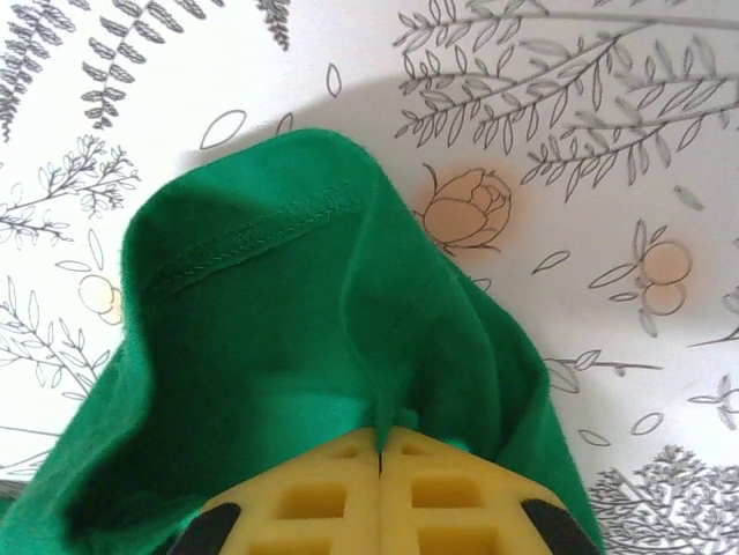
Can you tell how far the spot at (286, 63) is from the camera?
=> 0.094 m
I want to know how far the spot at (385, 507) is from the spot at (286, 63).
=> 0.086 m
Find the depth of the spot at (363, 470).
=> 0.072 m
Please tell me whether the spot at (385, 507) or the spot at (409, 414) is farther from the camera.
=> The spot at (409, 414)
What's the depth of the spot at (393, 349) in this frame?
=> 0.095 m
